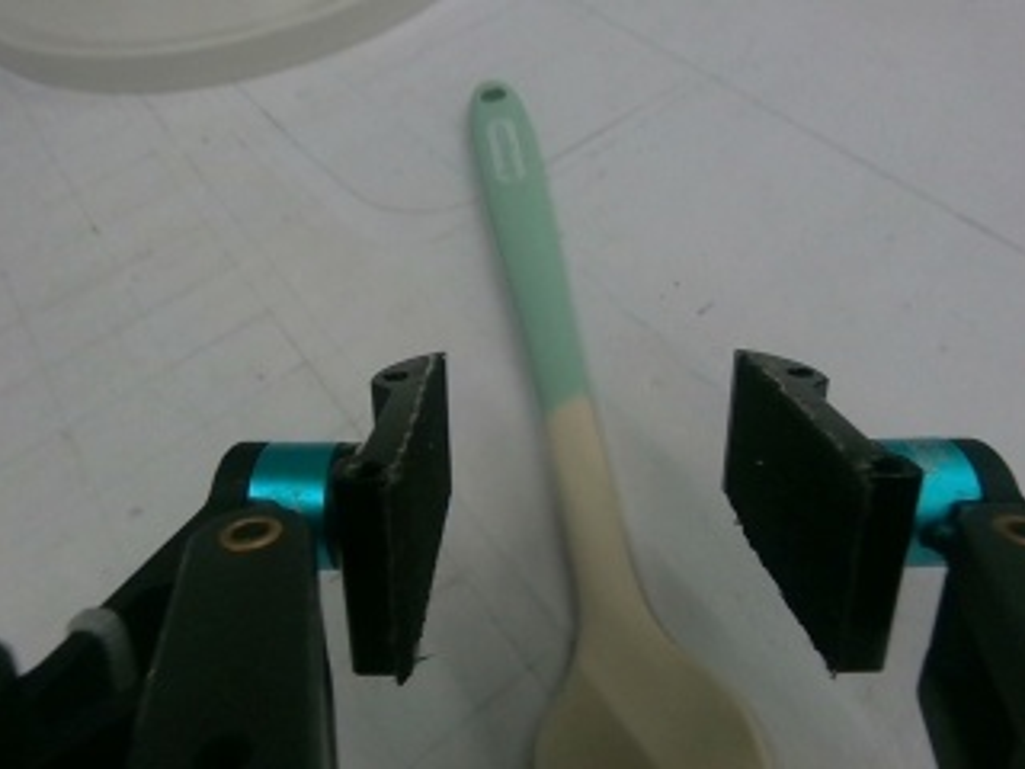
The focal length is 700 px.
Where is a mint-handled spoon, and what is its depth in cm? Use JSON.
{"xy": [645, 712], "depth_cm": 9.9}
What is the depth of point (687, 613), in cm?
11.0
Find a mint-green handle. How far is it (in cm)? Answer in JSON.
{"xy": [501, 129], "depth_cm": 17.9}
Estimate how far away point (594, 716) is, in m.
0.099
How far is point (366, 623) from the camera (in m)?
0.071
